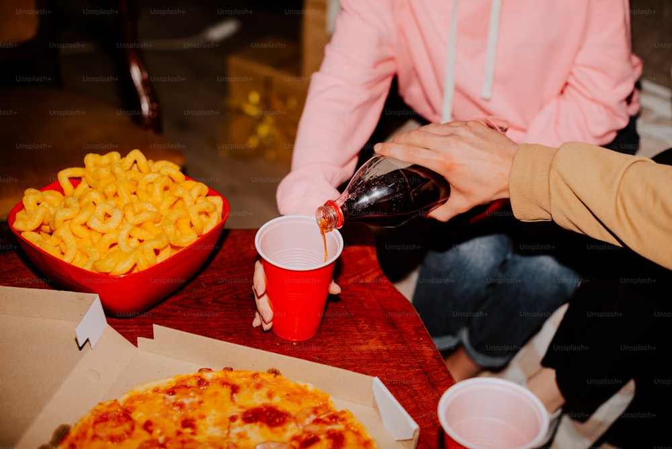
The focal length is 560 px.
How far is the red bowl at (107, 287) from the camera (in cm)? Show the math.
Edges: (8, 225), (229, 207)
True size ~ 36.2 cm
Apparent size = sqrt((229 - 8)**2 + (225 - 207)**2) = 222 px
Distance = focal length * true size / apparent size = 560 * 36.2 / 222 = 91.3 cm
